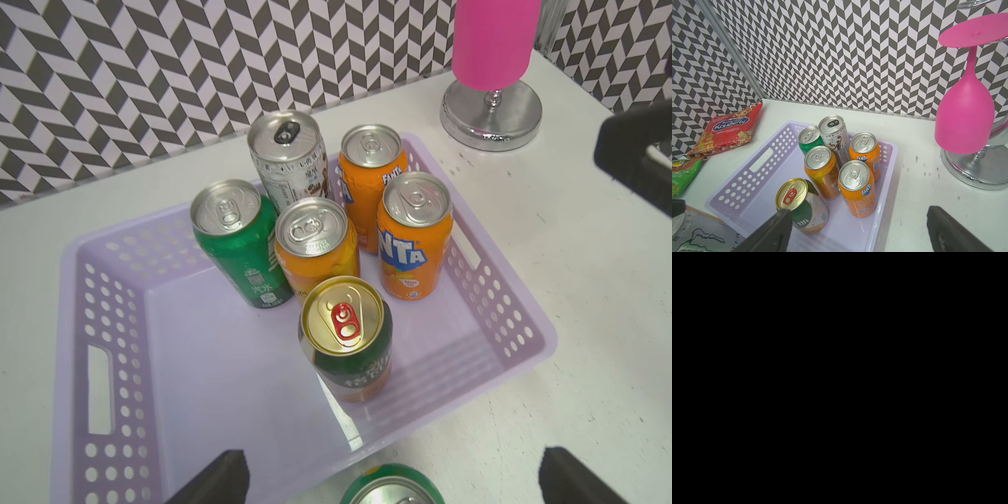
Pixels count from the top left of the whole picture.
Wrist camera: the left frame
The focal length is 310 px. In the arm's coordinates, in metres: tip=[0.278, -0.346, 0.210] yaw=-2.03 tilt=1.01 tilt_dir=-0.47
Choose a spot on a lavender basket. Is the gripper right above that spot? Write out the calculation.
Lavender basket: pixel (100, 318)
Spot straight below the gripper: (378, 468)
Offset right in the image ≈ -0.237 m
Offset up in the image ≈ 0.106 m
Image right, in the arm's axes = (cos(yaw), sin(yaw)) = (cos(-2.03), sin(-2.03)) = (-0.443, -0.896)
Image up, in the arm's axes = (-sin(yaw), cos(yaw)) = (0.896, -0.443)
Move = offset right × image right + offset up × image up = -0.237 × (-0.443, -0.896) + 0.106 × (0.896, -0.443) = (0.200, 0.165) m
Goal = tip + move = (0.278, -0.346) + (0.200, 0.165) = (0.478, -0.181) m
Distance to move = √(0.200² + 0.165²) = 0.259 m
Lined up (within 0.02 m)? 0.259 ≥ 0.02, so no
